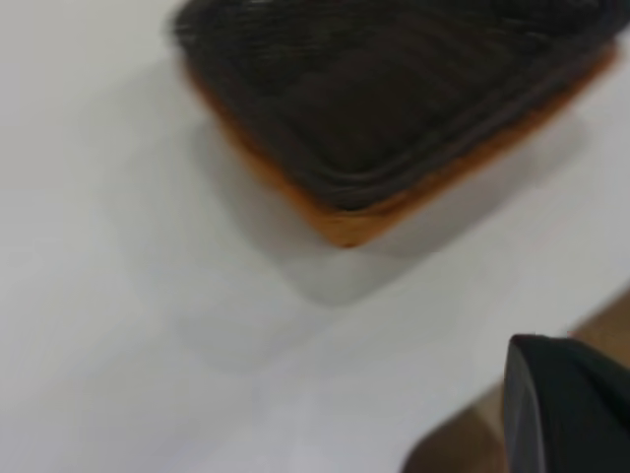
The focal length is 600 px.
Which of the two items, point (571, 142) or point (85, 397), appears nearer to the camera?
point (85, 397)

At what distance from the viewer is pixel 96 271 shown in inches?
17.32

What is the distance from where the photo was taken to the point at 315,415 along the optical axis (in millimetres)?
393

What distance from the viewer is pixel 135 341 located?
0.414m

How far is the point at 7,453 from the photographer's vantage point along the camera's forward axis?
14.71 inches

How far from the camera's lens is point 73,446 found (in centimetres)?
37.7

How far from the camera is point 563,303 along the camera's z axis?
1.451 ft

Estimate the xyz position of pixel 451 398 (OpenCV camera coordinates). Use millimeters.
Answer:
(86, 103, 403)

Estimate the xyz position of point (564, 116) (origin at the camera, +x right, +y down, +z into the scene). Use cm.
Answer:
(21.4, -11.2, 53.5)

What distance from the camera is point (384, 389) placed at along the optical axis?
15.91 inches

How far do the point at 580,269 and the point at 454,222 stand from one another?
99mm

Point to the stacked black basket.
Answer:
(394,89)

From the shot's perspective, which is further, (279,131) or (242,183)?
(242,183)

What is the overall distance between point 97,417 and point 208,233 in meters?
0.150

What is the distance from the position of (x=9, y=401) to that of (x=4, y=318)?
6.0 centimetres

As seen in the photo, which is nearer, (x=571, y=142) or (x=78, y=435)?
(x=78, y=435)

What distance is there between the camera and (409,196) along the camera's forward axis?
0.367 metres

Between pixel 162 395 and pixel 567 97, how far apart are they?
0.334 m
